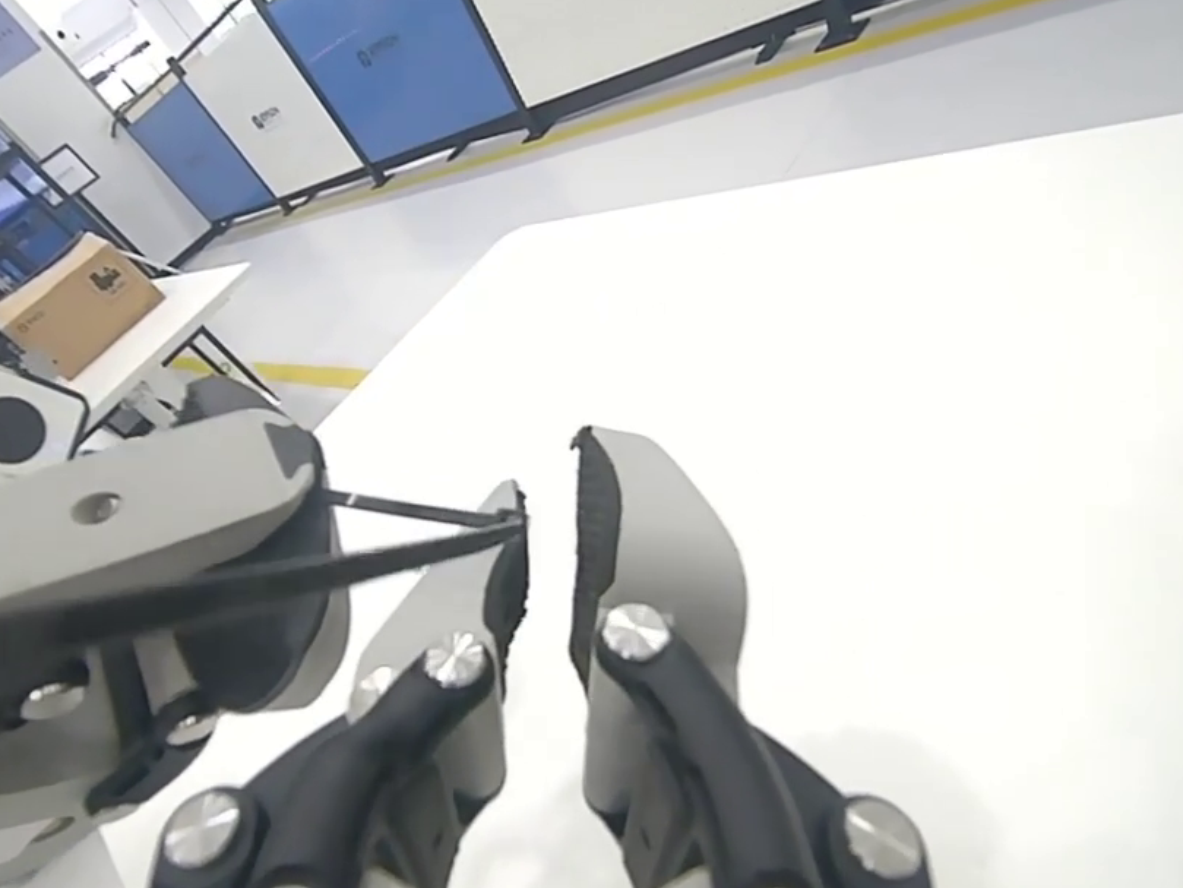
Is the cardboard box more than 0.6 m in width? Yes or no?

no

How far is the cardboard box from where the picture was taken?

1.41 m

